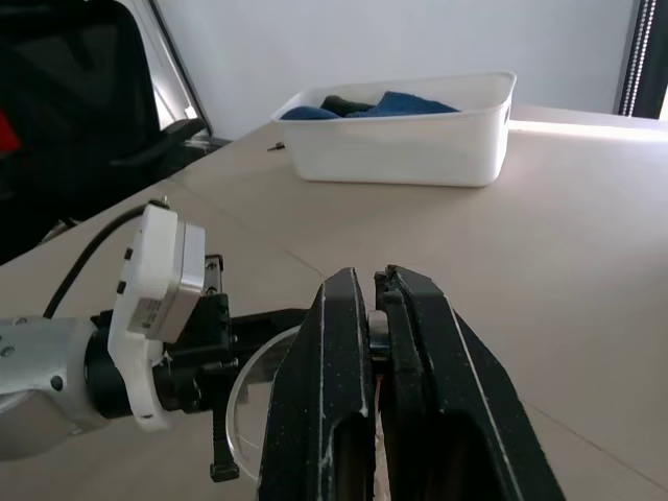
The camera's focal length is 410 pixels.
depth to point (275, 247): 418 millimetres.
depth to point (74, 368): 183 millimetres.
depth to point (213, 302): 198 millimetres.
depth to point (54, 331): 190 millimetres.
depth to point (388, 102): 448 millimetres.
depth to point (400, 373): 62 millimetres.
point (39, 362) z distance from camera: 180 millimetres.
